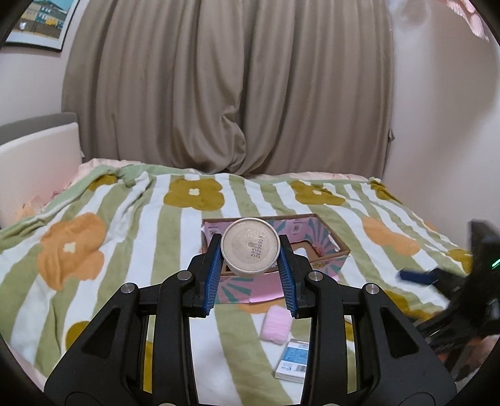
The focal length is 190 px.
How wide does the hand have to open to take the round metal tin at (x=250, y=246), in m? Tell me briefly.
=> Close to 0.033 meters.
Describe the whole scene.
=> A bedroom is seen from a camera on a black gripper, which holds a round object with a pale lid. The bed has a green and white striped cover with orange and yellow flowers, and an open patterned box, a pink item and a small white and blue box lie on it. Closed curtains hang behind the bed, part of a framed picture is at the upper left, and another dark gripper is at the right edge.
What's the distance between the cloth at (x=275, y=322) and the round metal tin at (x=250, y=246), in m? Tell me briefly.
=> About 0.306 meters, straight-line.
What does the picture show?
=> A black gripper holds a small round object with a pale lid above a bed with a striped floral cover, with an open box and a few small items on it.
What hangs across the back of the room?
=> A grey-brown curtain
